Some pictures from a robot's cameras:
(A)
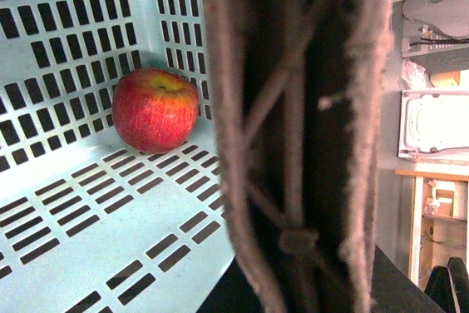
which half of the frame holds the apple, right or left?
left
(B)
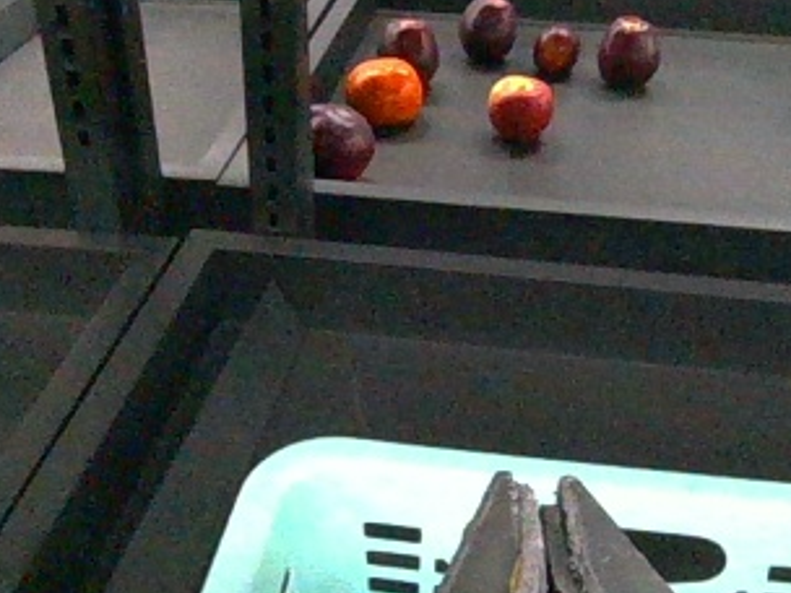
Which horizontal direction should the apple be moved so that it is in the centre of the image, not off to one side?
left
